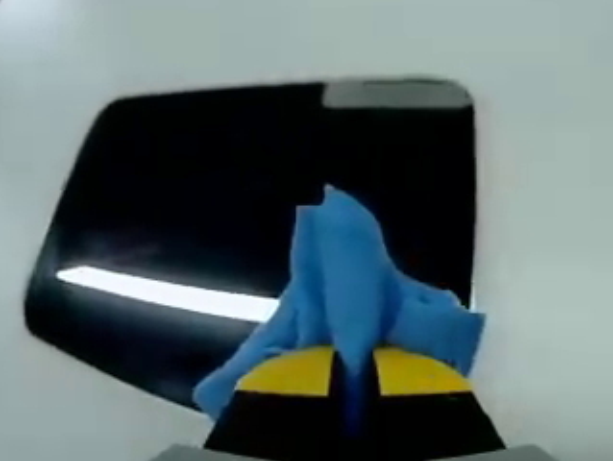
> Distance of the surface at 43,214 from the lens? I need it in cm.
About 22.7 cm.
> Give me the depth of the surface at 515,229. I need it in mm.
The depth is 141 mm.
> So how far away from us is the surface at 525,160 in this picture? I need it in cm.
That's 15.0 cm.
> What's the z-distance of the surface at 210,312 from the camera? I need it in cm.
It's 15.8 cm away.
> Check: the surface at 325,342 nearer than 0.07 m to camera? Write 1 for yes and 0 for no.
0
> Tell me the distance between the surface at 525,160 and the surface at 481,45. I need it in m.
~0.073 m
